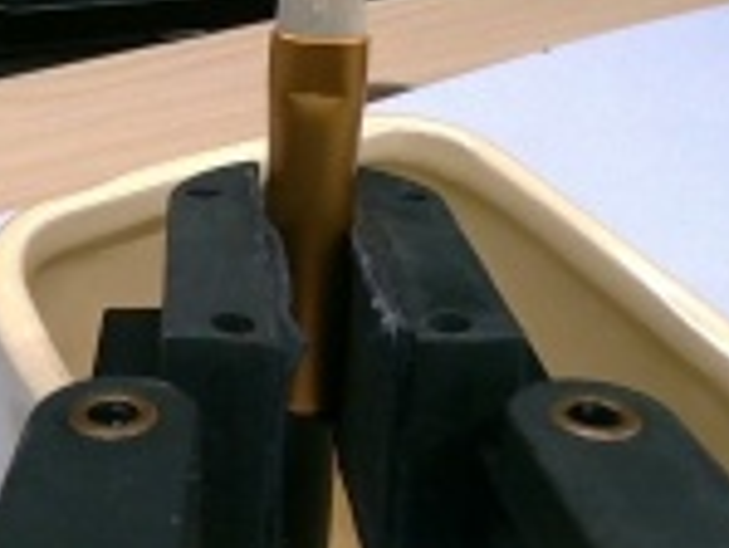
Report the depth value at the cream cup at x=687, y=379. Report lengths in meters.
Its depth is about 0.139 meters.
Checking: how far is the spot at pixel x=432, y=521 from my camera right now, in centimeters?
About 8.7 centimeters from the camera.
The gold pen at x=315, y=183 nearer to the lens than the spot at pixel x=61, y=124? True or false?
True.
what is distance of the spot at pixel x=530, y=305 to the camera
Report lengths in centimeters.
About 16.2 centimeters.
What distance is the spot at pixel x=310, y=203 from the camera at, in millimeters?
About 104 millimeters.
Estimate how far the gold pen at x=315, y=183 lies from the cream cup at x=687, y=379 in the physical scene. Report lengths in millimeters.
Roughly 62 millimeters.
